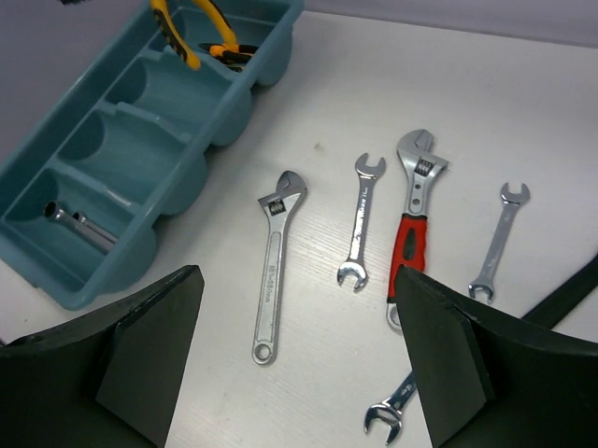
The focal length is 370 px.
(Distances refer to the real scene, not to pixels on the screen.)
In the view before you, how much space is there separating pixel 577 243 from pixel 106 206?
59.0cm

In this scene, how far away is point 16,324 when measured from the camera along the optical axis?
51.5 cm

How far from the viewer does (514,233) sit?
1.300 ft

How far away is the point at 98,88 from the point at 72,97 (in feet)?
0.143

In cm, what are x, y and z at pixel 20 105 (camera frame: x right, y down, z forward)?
(-47.6, -20.2, 62.8)

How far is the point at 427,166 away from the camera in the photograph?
0.443 m

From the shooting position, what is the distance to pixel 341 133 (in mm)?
511

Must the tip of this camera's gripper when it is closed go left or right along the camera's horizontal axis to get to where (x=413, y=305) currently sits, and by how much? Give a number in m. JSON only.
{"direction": "right", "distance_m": 0.039}

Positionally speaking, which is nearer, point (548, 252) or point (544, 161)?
point (548, 252)

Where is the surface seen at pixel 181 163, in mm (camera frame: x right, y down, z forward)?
(-136, -70, 439)

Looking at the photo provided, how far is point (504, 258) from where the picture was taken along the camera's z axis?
0.389 meters

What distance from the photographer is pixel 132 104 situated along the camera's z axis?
639mm

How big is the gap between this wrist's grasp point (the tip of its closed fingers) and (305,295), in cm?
28.6

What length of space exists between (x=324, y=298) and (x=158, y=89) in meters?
0.470

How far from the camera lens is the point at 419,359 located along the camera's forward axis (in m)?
0.119

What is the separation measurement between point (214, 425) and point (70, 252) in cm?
33.2

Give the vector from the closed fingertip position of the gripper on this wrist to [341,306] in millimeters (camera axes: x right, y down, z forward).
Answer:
(51, 73, 262)

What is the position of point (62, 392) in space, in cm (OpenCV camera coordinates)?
(-4.1, 3.0, 6.3)

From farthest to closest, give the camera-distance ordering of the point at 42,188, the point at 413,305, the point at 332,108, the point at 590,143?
the point at 42,188, the point at 332,108, the point at 590,143, the point at 413,305

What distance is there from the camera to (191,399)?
1.345 feet

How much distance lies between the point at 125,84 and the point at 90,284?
1.242ft

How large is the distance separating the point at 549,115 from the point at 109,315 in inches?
20.64

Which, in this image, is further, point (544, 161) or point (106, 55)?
point (106, 55)

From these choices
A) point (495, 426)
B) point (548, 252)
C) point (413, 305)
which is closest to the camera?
point (495, 426)

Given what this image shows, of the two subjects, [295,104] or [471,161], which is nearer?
[471,161]

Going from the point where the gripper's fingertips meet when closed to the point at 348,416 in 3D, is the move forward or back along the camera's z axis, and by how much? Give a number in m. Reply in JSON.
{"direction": "forward", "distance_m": 0.214}

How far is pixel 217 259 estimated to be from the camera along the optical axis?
0.477 meters
